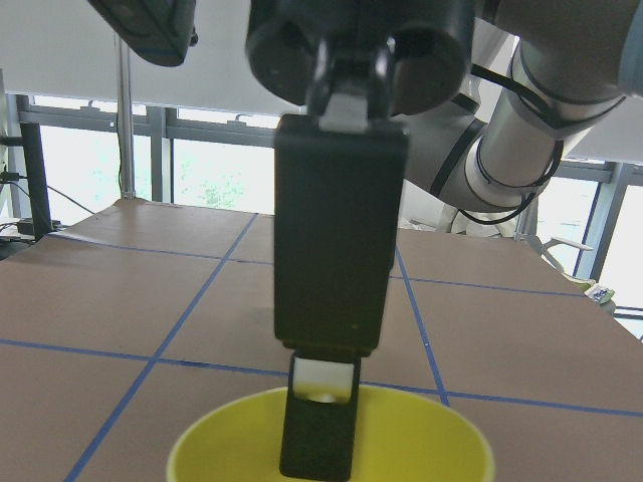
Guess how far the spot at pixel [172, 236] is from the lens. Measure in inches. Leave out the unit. 44.2
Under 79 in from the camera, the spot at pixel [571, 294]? yes
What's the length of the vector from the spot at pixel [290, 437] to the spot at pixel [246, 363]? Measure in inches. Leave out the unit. 21.0
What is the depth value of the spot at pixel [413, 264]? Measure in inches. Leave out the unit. 44.4
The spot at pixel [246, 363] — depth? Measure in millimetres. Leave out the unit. 664
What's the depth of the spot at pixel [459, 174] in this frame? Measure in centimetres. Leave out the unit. 50.5
